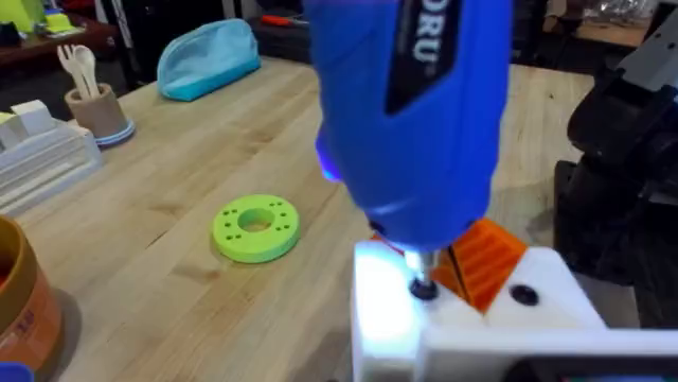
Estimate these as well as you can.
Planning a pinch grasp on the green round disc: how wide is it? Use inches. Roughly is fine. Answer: About 3 in
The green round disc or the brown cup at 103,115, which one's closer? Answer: The green round disc
